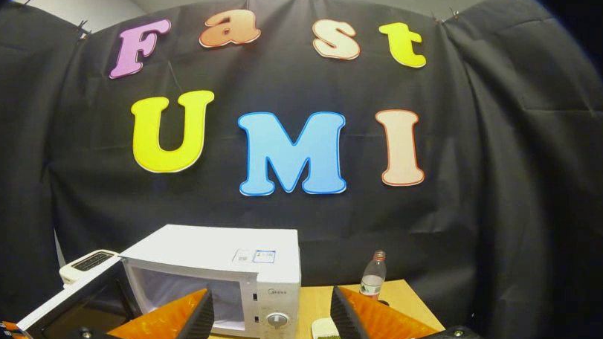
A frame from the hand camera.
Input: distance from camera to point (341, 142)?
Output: 767 mm
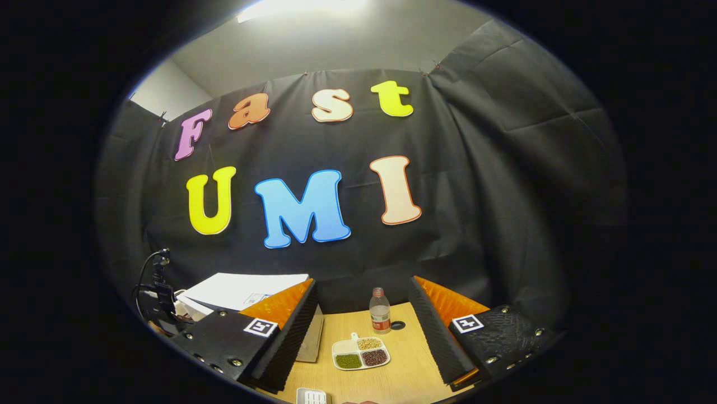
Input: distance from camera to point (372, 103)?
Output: 710 mm
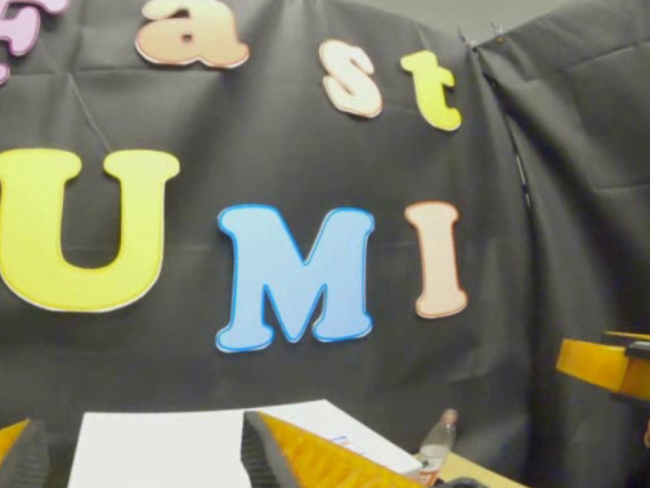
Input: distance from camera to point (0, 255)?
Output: 512 mm
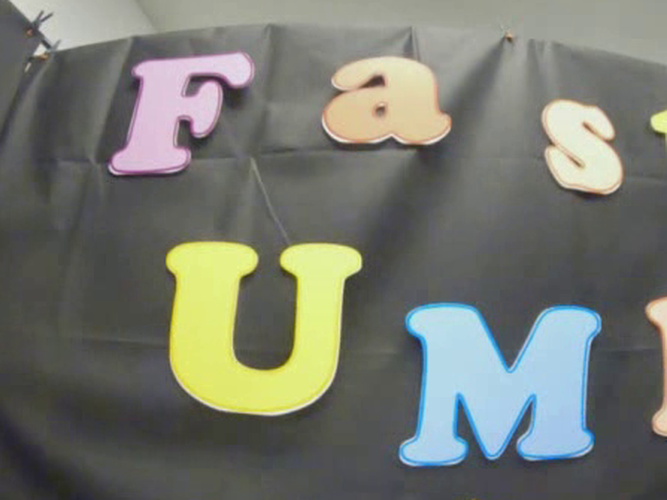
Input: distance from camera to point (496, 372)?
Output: 745 mm
